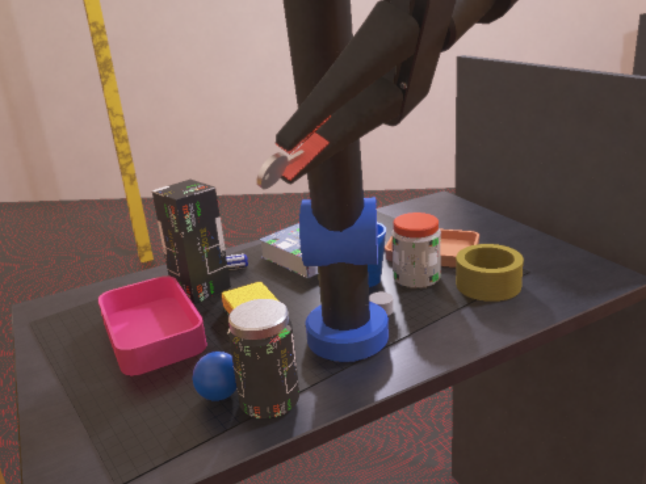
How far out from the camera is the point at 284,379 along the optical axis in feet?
2.175

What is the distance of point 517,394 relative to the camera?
1.345m

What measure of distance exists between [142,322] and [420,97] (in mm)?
612

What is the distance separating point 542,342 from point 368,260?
0.950 feet

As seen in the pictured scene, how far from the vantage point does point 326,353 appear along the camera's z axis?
30.17 inches

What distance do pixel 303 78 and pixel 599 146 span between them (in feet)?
2.040

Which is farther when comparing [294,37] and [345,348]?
[345,348]

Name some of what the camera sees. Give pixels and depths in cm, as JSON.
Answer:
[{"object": "ball", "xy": [214, 377], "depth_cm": 68.8}, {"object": "key", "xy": [276, 168], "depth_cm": 34.6}, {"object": "jar", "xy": [416, 249], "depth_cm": 89.1}]

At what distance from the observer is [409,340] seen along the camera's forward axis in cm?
80.3

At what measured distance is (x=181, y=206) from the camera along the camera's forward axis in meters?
0.876

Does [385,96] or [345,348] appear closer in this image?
[385,96]

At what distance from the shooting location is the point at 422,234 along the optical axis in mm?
884

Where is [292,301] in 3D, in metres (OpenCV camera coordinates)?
(-0.048, 0.092, 0.923)

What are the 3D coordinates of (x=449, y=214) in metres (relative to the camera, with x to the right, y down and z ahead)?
(0.262, -0.057, 1.202)

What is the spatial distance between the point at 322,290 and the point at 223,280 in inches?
10.08

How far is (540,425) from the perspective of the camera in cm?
130.2

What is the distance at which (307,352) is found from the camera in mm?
794
